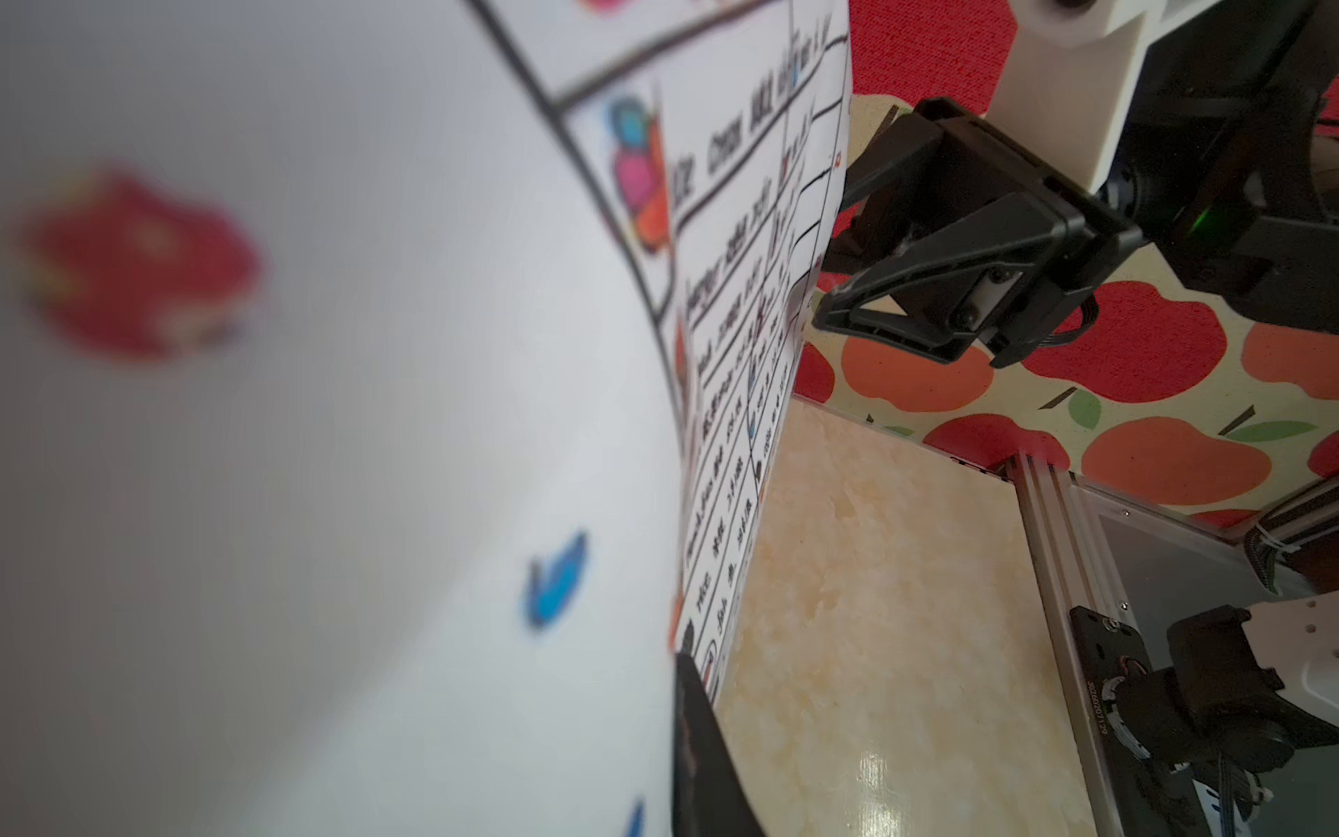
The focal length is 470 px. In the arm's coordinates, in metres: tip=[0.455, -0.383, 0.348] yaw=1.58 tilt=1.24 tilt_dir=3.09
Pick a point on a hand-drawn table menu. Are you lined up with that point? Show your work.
Hand-drawn table menu: at (694, 114)
Where the gripper would land, going straight down: (591, 830)
Error right in the image ≈ -0.009 m, ignoring height (the point only appears right of the landing spot because of the viewpoint)
Error up in the image ≈ 0.032 m
Image right, in the arm's axes = (cos(yaw), sin(yaw)) = (cos(1.58), sin(1.58)) = (-0.009, 1.000)
Image up, in the arm's axes = (-sin(yaw), cos(yaw)) = (-1.000, -0.009)
Move = error right · image right + error up · image up = -0.009 · (-0.009, 1.000) + 0.032 · (-1.000, -0.009) = (-0.032, -0.009) m
Goal = tip + move = (0.455, -0.383) + (-0.032, -0.009) = (0.423, -0.392) m
Length of the move = √((-0.032)² + (-0.009)²) = 0.033 m
Lined up (within 0.02 m)? 0.033 ≥ 0.02, so no
